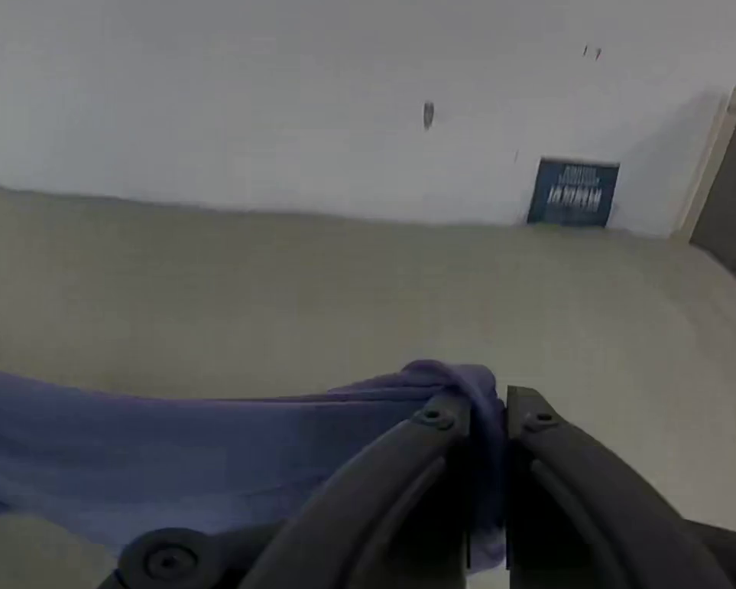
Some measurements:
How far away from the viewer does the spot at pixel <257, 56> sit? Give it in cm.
I'd estimate 63 cm.
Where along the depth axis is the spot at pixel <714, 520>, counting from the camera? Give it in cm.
Roughly 30 cm.
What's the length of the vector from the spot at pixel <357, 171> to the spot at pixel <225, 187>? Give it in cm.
I get 25 cm.
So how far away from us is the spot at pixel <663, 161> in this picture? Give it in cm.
Depth: 69 cm.
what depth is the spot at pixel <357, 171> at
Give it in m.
Looks like 0.75 m.
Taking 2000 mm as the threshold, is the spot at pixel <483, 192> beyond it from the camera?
No.
